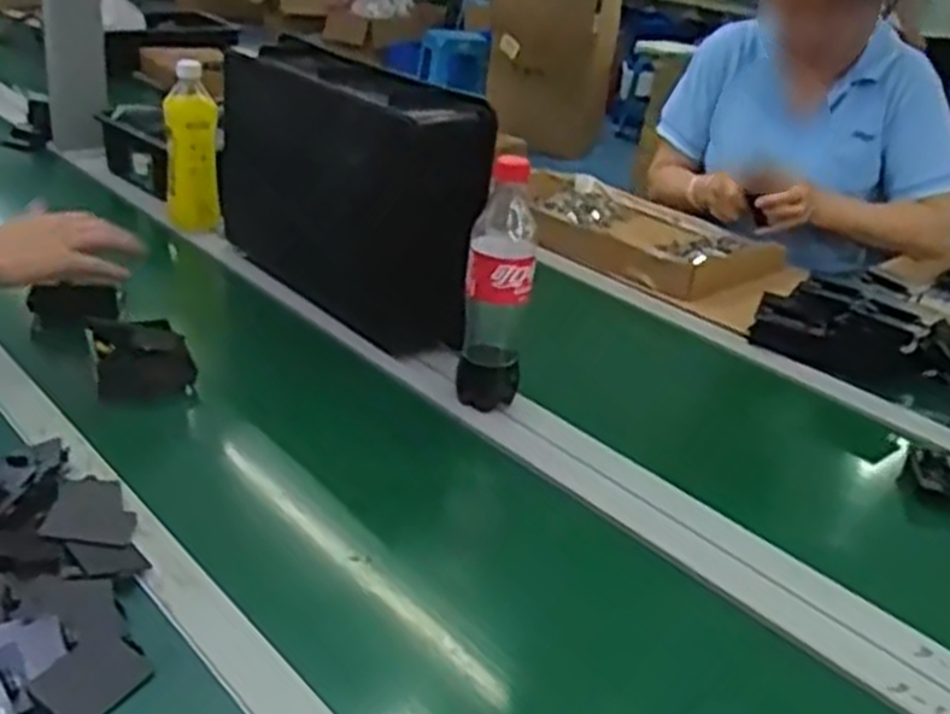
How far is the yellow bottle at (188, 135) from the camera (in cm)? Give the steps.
Endpoints: (189, 58), (193, 233)
Actual size ~ 23.4 cm
Apparent size = sqrt((193 - 189)**2 + (233 - 58)**2) = 175 px
Focal length ~ 970 px
Depth = focal length * actual size / apparent size = 970 * 23.4 / 175 = 129.7 cm
